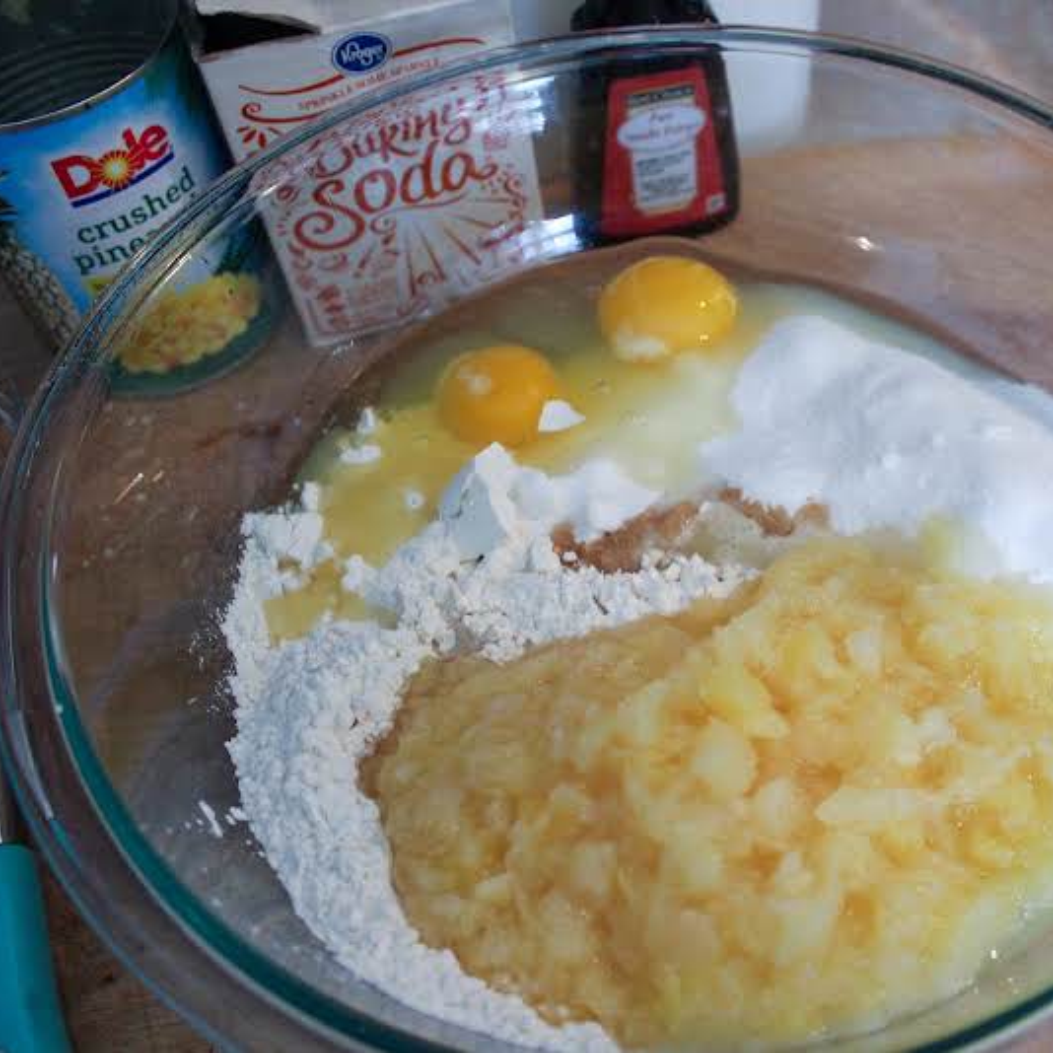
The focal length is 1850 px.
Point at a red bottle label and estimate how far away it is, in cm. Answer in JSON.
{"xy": [661, 154], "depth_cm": 57.2}
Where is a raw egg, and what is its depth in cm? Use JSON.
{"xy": [665, 308], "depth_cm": 56.2}
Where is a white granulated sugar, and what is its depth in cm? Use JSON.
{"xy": [937, 458], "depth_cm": 52.5}
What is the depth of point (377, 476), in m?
0.544
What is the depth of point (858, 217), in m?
0.594
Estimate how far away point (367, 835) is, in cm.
46.4
